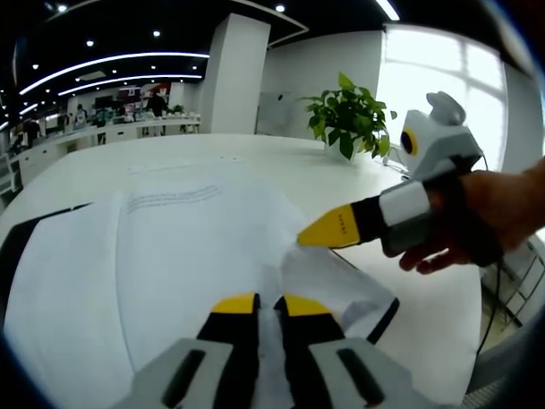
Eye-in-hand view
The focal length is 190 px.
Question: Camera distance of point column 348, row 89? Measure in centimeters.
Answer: 62.4

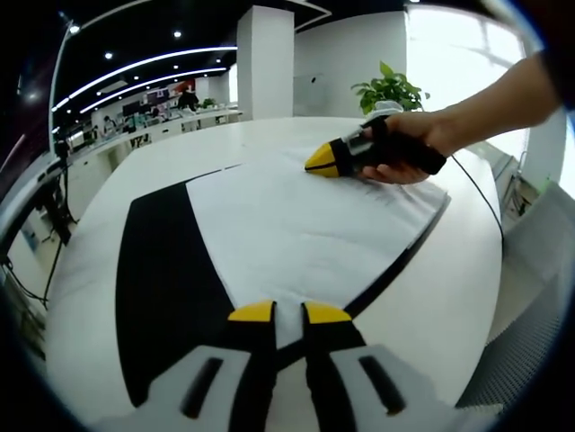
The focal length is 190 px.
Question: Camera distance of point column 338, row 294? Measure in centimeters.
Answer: 12.6

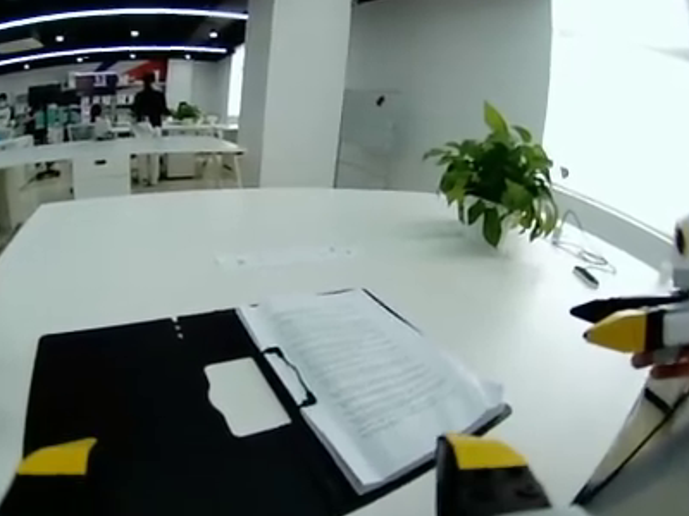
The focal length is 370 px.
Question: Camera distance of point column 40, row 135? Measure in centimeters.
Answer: 373.3

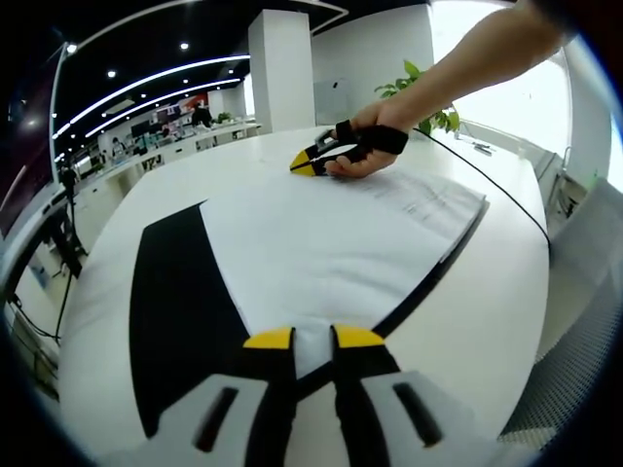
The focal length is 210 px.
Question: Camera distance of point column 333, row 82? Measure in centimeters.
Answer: 273.8

